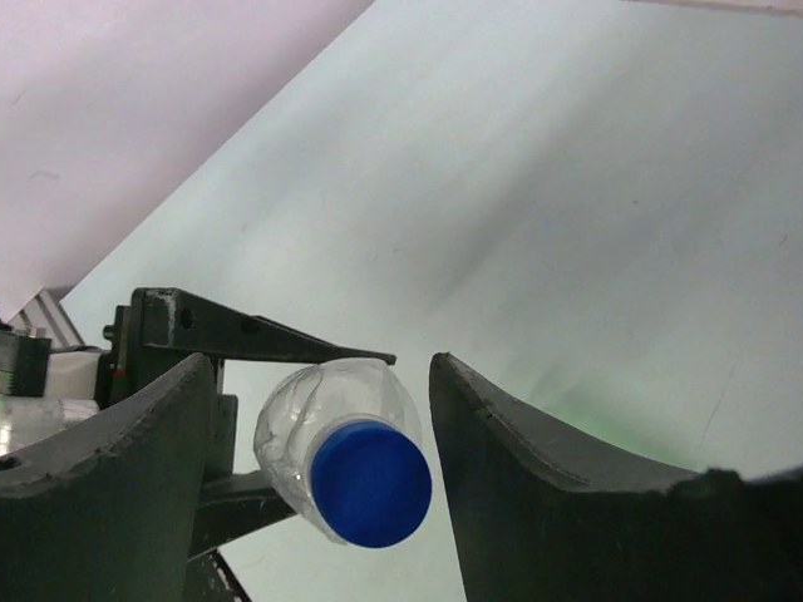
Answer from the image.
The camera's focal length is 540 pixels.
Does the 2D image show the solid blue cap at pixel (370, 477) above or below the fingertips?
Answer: The solid blue cap at pixel (370, 477) appears below the fingertips in the 2D image.
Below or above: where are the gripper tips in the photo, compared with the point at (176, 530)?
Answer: The gripper tips appear above the point at (176, 530) in the photo.
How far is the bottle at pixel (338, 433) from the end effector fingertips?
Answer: 1 inch.
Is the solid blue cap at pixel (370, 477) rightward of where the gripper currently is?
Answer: Yes.
